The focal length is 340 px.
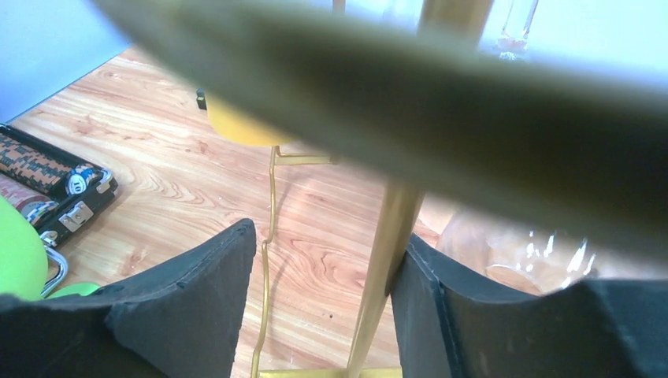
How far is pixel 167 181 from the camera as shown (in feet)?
1.42

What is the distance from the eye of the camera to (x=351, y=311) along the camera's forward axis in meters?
0.33

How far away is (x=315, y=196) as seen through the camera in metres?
0.42

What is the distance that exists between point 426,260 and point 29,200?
1.421 ft

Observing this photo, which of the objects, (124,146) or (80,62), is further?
(80,62)

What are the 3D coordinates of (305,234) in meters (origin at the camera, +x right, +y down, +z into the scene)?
(-0.029, 0.054, 0.390)

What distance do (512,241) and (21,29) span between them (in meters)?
0.79

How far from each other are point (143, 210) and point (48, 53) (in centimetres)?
41.7

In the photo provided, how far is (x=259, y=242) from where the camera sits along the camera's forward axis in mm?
381

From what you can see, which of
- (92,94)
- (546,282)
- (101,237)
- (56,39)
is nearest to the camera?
(546,282)

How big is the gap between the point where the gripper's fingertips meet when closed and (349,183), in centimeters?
29.3

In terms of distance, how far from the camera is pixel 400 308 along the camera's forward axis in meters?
0.11

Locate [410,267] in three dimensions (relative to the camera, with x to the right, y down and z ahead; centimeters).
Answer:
(2.3, 2.3, 9.7)

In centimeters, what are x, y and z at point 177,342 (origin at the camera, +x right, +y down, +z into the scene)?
(-3.6, 3.6, 7.8)

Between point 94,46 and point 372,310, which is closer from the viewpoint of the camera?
point 372,310

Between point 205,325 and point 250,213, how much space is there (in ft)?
1.04

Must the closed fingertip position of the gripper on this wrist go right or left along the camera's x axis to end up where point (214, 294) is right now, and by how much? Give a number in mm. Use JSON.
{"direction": "left", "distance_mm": 29}

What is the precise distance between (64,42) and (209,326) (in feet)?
2.42

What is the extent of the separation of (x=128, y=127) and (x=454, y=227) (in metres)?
0.47

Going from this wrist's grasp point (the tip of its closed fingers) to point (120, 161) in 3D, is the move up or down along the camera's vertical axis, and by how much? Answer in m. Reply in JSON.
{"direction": "up", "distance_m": 0.053}

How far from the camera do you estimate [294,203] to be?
417 millimetres

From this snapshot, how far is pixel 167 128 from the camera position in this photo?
49.8 cm

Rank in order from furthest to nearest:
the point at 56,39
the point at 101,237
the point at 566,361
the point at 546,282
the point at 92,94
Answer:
the point at 56,39 > the point at 92,94 > the point at 101,237 > the point at 546,282 > the point at 566,361

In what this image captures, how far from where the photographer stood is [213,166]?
452 mm

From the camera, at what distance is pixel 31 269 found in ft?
0.78

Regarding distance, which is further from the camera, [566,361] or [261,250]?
[261,250]

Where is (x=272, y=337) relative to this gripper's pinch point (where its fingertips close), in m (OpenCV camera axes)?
(-0.049, 0.123, 0.166)
